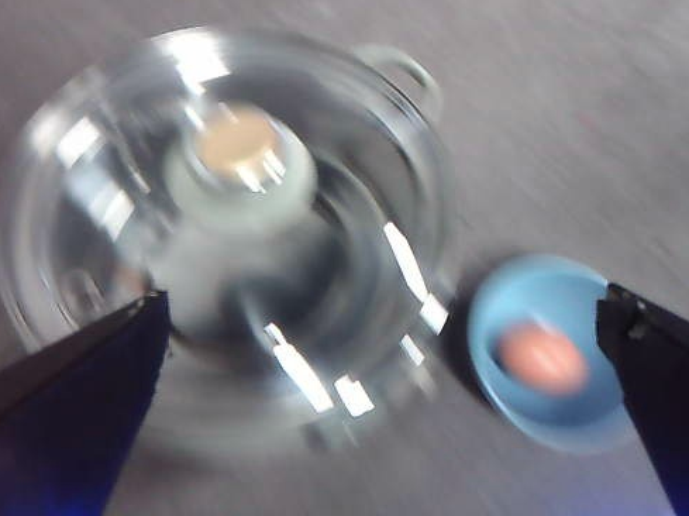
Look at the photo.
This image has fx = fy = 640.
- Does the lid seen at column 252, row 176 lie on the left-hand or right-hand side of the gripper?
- left
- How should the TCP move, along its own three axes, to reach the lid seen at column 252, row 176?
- left by 6.4 centimeters, then down by 3.4 centimeters, then forward by 17.1 centimeters
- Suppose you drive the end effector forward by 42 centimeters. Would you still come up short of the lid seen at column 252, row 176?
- nope
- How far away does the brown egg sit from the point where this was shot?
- approximately 41.6 centimeters
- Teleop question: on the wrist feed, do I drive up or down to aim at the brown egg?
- down
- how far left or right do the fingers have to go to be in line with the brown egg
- right by 10.0 centimeters
